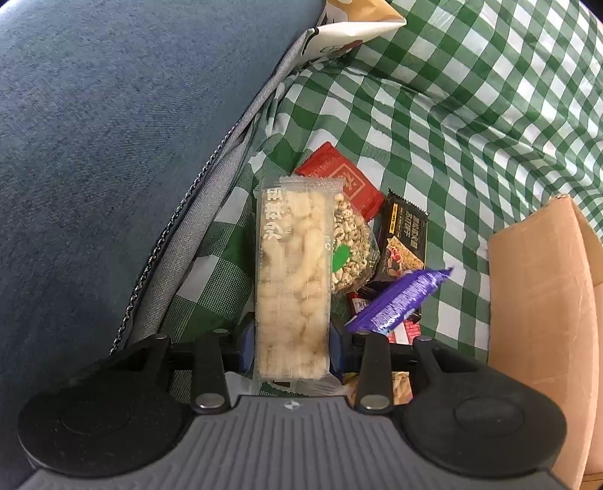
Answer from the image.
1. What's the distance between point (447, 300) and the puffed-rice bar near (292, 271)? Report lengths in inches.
7.5
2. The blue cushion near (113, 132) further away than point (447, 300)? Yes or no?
No
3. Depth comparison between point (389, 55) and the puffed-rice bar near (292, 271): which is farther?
point (389, 55)
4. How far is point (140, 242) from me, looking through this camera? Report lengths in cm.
12.1
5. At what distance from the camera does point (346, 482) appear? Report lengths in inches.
1.4
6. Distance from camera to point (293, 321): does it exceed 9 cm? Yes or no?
Yes
